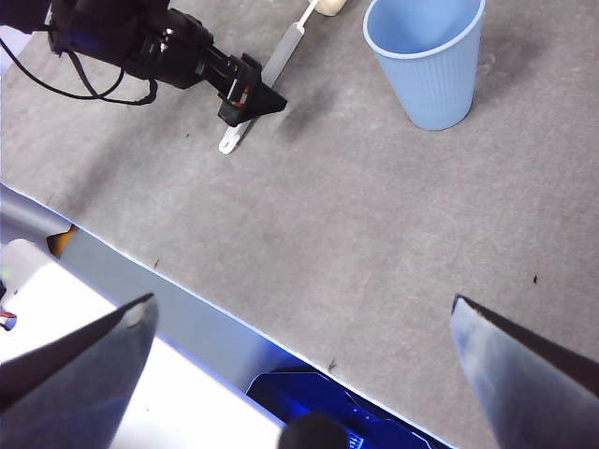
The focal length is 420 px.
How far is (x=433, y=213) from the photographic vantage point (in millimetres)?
347

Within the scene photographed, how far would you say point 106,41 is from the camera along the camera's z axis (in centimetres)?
31.3

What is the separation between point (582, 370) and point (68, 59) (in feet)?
2.591

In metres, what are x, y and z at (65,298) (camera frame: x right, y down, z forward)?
(-0.267, 0.084, 0.468)

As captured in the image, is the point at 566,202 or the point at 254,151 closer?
the point at 566,202

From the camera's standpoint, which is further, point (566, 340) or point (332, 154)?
point (332, 154)

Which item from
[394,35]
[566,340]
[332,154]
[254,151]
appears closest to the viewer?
[566,340]

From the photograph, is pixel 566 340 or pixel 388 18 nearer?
pixel 566 340

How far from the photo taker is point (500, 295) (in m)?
0.305

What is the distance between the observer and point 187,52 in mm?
350

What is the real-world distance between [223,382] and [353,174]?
219 millimetres

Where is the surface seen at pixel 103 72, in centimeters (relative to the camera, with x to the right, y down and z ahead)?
(-29.7, -22.0, 61.9)

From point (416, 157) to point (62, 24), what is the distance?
29.1cm

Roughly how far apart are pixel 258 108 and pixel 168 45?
0.102 m

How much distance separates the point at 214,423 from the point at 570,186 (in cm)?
33.4

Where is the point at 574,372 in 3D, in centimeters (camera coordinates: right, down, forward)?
(4.6, 2.6, 7.2)

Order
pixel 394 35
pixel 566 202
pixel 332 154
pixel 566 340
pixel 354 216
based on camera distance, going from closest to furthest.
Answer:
pixel 566 340 → pixel 566 202 → pixel 394 35 → pixel 354 216 → pixel 332 154

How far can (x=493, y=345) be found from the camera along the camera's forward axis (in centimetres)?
9.2

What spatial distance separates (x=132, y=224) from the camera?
1.565 feet

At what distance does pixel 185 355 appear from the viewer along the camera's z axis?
15.37 inches

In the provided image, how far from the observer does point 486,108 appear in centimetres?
36.5

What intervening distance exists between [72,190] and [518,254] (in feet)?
1.680

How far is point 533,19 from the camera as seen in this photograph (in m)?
0.381
